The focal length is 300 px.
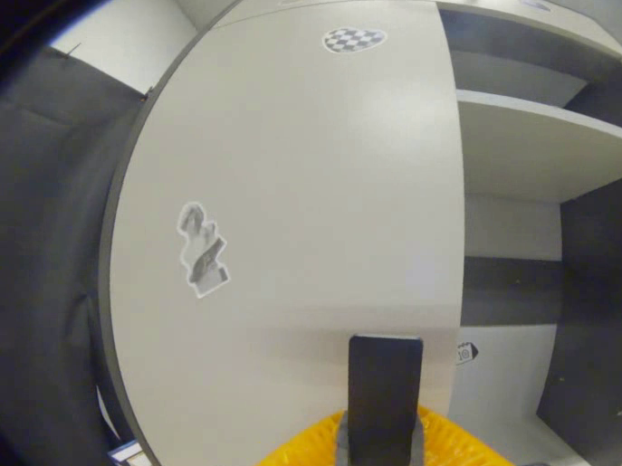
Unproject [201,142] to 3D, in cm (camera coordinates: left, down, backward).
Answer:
(10.0, -9.1, -23.3)

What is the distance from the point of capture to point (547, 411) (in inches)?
11.76

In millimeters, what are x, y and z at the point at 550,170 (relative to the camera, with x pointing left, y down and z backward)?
(-314, -111, -285)

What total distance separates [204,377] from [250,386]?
0.137 feet

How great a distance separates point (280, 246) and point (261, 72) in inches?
7.56

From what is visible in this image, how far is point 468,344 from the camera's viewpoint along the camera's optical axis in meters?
0.399

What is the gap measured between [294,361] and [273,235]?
3.86 inches

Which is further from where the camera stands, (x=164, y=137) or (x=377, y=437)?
(x=164, y=137)

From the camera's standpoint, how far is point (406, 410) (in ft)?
0.370

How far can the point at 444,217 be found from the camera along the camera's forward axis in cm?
17.3

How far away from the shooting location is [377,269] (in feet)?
0.583

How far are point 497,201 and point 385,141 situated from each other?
0.358 metres

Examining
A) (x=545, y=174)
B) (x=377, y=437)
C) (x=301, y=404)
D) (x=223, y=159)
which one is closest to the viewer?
(x=377, y=437)

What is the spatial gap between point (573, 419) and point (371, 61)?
24.32 inches

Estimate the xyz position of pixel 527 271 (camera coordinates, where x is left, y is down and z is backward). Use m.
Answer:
(-0.369, 0.066, -0.392)

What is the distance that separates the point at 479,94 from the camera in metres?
0.203

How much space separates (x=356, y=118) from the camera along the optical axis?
20.1 cm

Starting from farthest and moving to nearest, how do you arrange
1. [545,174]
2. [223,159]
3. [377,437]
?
[545,174] → [223,159] → [377,437]

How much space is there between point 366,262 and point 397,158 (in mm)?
84

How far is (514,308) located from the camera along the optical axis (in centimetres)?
38.8

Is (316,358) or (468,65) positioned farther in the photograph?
(468,65)

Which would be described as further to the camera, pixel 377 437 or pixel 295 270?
pixel 295 270

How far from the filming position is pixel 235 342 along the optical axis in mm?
189
